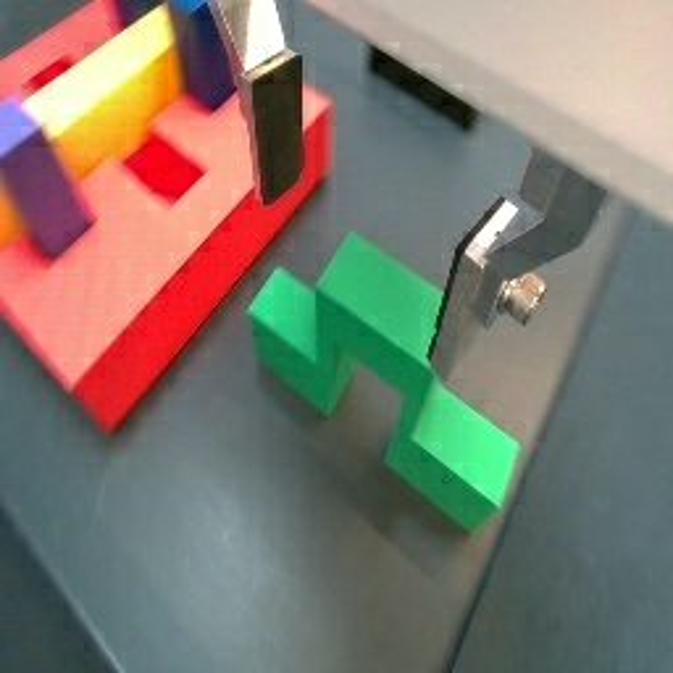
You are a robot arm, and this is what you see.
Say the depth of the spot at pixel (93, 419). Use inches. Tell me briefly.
The spot at pixel (93, 419) sits 10.4 inches from the camera.
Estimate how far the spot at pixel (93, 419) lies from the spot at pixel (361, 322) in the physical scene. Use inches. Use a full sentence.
The distance of the spot at pixel (361, 322) from the spot at pixel (93, 419) is about 7.5 inches.
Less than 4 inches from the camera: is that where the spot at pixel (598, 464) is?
no
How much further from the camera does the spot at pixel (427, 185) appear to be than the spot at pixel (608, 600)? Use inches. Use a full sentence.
The extra depth of the spot at pixel (427, 185) over the spot at pixel (608, 600) is 6.6 inches.
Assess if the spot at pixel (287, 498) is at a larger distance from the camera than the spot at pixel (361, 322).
yes
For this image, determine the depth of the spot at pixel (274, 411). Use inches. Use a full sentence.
From the viewpoint of this photo, the spot at pixel (274, 411) is 10.6 inches away.
